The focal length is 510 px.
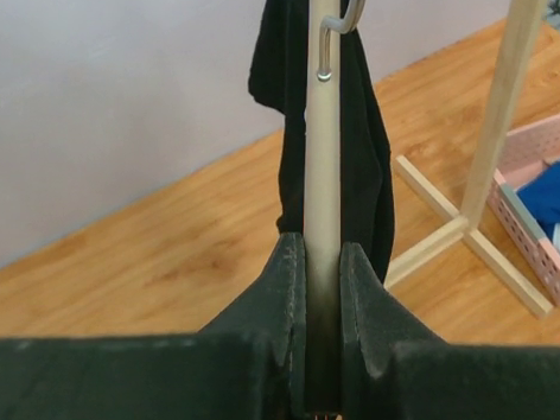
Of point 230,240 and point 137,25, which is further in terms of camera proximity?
point 230,240

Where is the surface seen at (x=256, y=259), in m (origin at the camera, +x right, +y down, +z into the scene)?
(-0.028, 0.062, 0.657)

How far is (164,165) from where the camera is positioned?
715mm

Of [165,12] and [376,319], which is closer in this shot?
[376,319]

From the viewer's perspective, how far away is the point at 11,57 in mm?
515

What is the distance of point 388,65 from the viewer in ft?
2.584

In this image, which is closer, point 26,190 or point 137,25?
point 137,25

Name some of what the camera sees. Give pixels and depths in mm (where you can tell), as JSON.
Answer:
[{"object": "wooden hanger", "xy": [324, 122]}, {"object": "black underwear", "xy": [369, 152], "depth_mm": 186}]

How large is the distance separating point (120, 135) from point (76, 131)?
0.052m

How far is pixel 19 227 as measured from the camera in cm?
67.4

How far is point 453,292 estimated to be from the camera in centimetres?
59.3

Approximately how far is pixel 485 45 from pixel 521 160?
26.2cm

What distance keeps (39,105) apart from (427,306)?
1.585ft

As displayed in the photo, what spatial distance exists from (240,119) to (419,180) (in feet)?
0.855

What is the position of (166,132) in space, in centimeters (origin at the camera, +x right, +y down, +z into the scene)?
(-14.4, -10.1, 67.4)

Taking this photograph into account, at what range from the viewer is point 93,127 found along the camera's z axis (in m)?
0.616

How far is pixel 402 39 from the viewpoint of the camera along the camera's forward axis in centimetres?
75.9

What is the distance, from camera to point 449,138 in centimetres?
71.9
